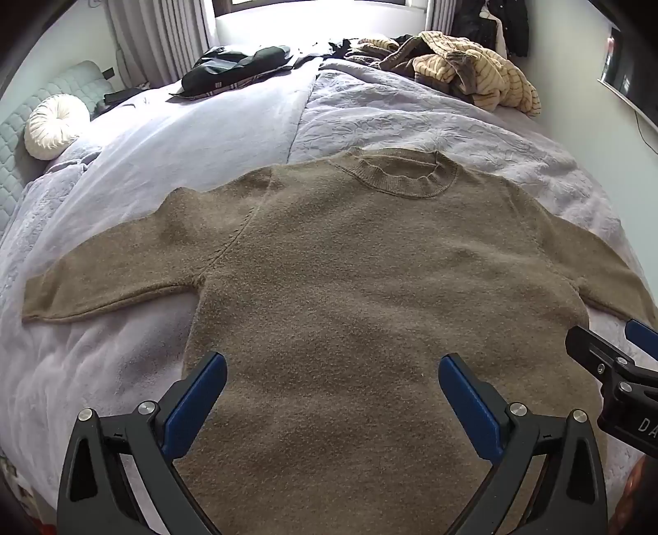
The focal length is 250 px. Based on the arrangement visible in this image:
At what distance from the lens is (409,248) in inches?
9.36

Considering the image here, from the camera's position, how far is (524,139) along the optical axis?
0.337 meters

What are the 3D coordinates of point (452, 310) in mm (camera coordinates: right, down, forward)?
(106, 26, 205)

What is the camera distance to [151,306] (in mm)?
205

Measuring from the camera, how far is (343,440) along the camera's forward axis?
153mm

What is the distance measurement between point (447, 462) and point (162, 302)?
0.923ft

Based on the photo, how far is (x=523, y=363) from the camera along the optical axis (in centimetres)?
17.3

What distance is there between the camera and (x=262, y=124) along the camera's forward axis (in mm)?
384

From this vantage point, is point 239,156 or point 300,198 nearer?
point 300,198

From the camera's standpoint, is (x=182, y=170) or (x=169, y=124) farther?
(x=169, y=124)

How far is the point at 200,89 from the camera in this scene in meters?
0.497

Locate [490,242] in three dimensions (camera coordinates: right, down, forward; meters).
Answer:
(0.176, -0.043, 0.241)

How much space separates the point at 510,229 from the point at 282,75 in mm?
693

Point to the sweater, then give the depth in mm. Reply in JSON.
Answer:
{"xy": [350, 296], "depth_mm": 213}

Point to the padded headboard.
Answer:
(18, 156)

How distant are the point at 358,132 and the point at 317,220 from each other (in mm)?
204

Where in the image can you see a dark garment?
[238,68]

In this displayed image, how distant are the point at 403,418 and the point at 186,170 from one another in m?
0.409

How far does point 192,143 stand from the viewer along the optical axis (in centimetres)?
34.7

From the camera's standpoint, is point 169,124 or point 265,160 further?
point 169,124
